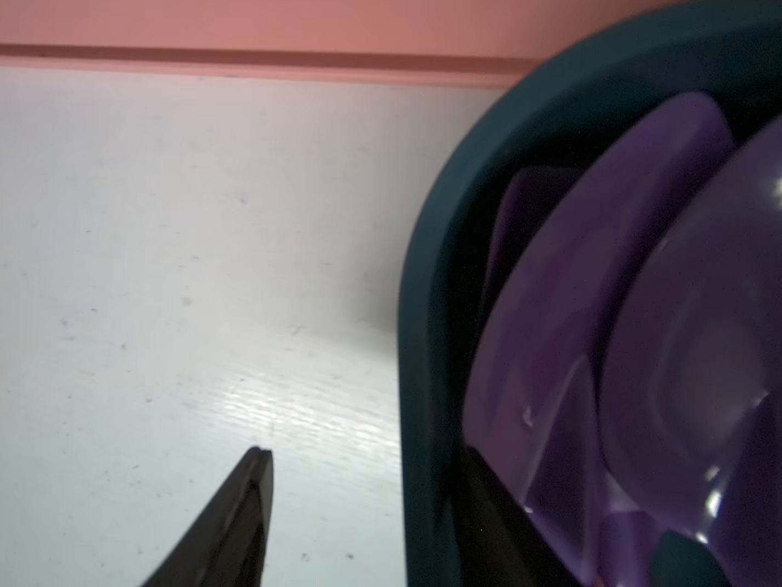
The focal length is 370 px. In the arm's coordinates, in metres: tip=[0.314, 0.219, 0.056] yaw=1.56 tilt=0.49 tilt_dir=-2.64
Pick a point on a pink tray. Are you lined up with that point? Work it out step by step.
Pink tray: pixel (411, 6)
Spot straight below the gripper: (389, 393)
Error right in the image ≈ 0.008 m
Error up in the image ≈ 0.127 m
Image right, in the arm's axes = (cos(yaw), sin(yaw)) = (cos(1.56), sin(1.56)) = (0.011, 1.000)
Image up, in the arm's axes = (-sin(yaw), cos(yaw)) = (-1.000, 0.011)
Move = error right × image right + error up × image up = 0.008 × (0.011, 1.000) + 0.127 × (-1.000, 0.011) = (-0.127, 0.009) m
Goal = tip + move = (0.314, 0.219) + (-0.127, 0.009) = (0.187, 0.228) m
Length of the move = √((-0.127)² + 0.009²) = 0.127 m
Lined up (within 0.02 m)? 0.127 ≥ 0.02, so no
